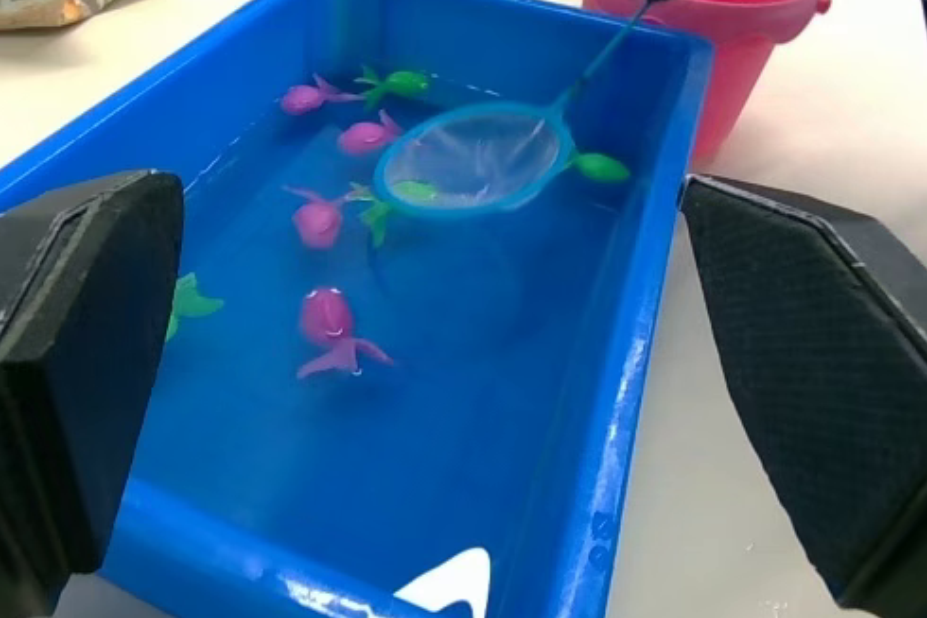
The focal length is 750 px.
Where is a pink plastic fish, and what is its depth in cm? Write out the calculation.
Pixel: (328, 322)
Endpoints: (339, 292), (345, 371)
Size in pixels = sqrt((345 - 339)**2 + (371 - 292)**2) = 79 px
True size ~ 2.8 cm
Distance = focal length * true size / size in pixels = 750 * 2.8 / 79 = 26.6 cm
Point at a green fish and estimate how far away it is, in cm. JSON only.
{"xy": [403, 84], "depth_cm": 39.4}
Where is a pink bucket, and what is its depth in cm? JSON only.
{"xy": [778, 10], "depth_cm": 31.9}
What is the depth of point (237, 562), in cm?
14.3
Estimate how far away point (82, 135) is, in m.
0.24
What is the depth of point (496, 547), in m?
0.20
